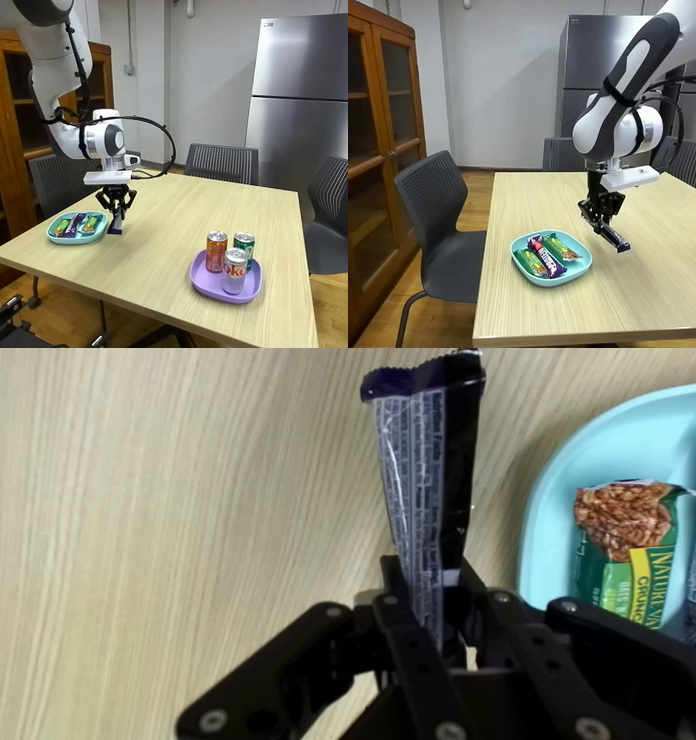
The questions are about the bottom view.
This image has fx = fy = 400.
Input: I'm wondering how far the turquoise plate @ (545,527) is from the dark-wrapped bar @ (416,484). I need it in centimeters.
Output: 12.4 cm
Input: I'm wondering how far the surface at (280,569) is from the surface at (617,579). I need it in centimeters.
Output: 18.1 cm
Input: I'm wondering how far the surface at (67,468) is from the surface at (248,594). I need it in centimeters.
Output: 12.6 cm
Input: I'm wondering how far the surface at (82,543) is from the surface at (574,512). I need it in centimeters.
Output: 28.1 cm
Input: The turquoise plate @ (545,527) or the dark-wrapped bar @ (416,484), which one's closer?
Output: the dark-wrapped bar
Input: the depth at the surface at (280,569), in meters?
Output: 0.240 m
